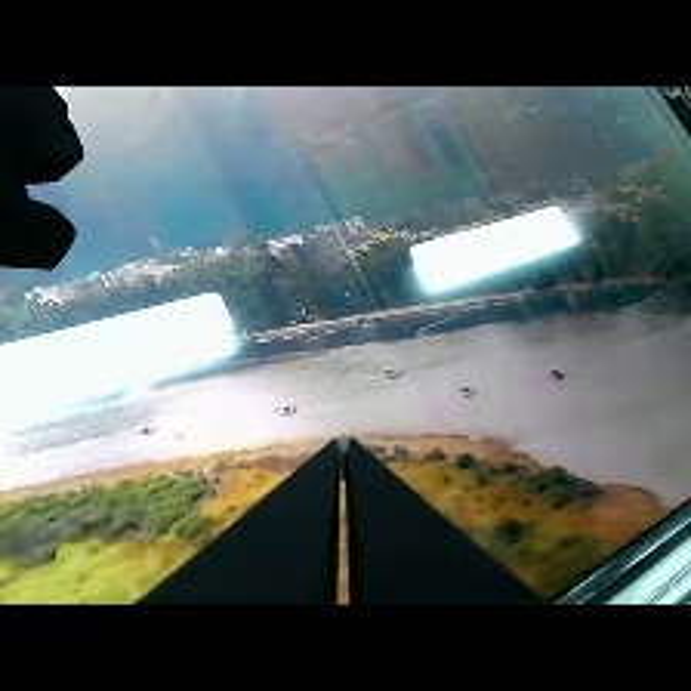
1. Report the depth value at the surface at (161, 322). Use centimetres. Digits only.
52.9
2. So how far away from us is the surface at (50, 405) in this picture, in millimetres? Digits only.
473
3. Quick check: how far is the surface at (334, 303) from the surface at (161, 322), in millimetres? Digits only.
142
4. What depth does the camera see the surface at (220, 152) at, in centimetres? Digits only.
62.0
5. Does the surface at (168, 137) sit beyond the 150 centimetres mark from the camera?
No.
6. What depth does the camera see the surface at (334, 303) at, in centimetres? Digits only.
59.6
